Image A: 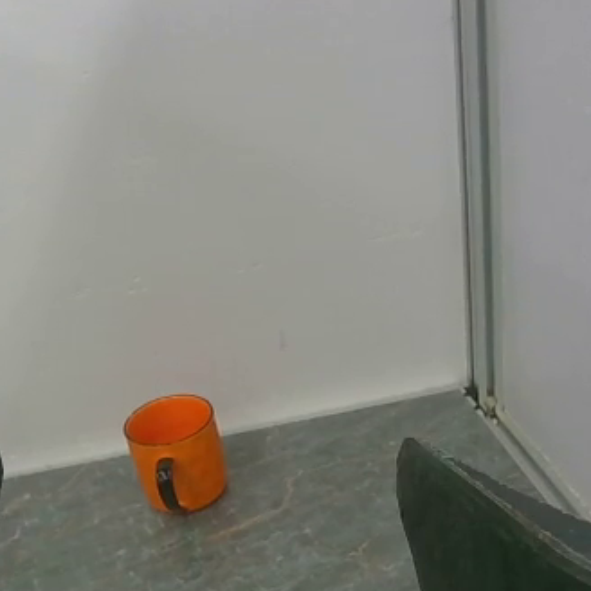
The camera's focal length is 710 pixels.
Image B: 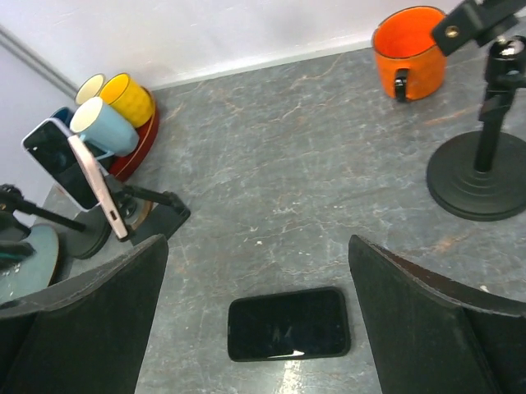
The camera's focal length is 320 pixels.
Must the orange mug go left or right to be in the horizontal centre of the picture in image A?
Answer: right
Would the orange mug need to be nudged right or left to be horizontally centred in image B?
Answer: left
